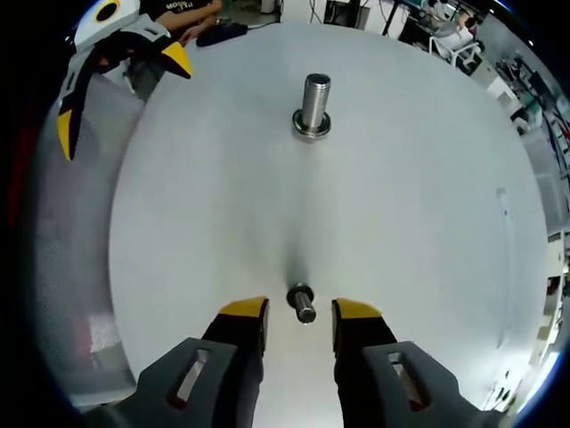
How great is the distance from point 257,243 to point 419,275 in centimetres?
14.9

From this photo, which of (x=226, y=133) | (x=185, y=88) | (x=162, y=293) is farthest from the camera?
(x=185, y=88)

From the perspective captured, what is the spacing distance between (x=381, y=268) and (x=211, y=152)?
0.19 m

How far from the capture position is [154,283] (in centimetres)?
13.4

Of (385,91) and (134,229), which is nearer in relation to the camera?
(134,229)

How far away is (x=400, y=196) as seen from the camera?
15.7 centimetres

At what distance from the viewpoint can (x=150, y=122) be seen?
0.583 ft

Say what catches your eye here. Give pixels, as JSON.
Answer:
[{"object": "small bolt", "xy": [303, 306]}]

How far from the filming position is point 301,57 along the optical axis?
8.16 inches

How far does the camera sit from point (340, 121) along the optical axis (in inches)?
6.90

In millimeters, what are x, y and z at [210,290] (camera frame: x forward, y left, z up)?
(136, 66, -58)

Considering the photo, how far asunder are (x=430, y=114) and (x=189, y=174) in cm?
32.3

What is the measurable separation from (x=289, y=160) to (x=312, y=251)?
8.1cm

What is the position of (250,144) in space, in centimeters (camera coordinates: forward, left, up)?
(16.6, 3.9, 6.9)

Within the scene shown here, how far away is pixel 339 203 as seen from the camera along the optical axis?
0.15 metres

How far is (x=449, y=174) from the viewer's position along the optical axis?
167mm

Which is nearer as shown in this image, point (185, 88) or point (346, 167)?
point (346, 167)

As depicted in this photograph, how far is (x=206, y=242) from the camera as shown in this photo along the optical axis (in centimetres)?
14.5
